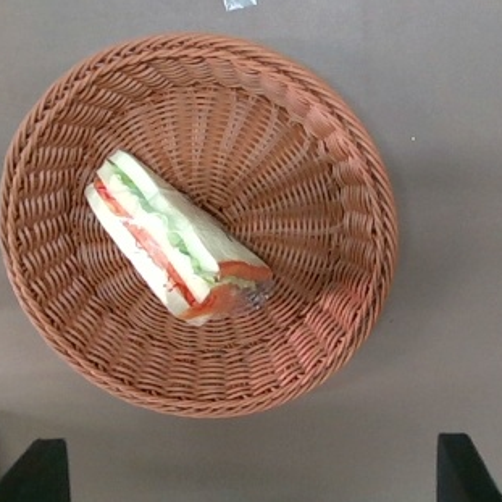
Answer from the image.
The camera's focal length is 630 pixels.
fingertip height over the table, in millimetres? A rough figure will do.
approx. 352 millimeters
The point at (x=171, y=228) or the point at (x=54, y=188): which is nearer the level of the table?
the point at (x=54, y=188)
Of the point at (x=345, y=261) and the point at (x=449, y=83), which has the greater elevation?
the point at (x=345, y=261)
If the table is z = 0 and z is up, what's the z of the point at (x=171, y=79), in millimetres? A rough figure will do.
approx. 25 millimeters
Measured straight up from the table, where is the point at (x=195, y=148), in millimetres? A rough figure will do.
approx. 17 millimeters
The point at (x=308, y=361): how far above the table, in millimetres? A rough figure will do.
approx. 48 millimeters
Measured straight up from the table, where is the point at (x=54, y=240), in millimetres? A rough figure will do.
approx. 26 millimeters
